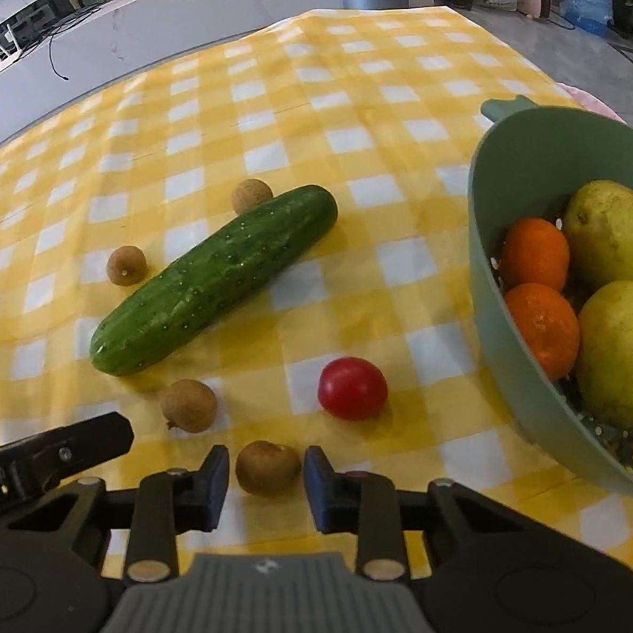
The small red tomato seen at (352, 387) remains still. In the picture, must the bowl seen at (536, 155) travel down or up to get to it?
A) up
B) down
B
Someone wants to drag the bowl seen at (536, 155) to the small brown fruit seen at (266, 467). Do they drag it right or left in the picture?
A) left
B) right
A
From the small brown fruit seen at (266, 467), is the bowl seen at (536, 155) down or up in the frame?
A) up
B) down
A
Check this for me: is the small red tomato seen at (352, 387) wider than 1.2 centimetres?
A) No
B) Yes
B
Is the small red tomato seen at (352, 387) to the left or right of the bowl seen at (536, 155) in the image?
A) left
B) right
A
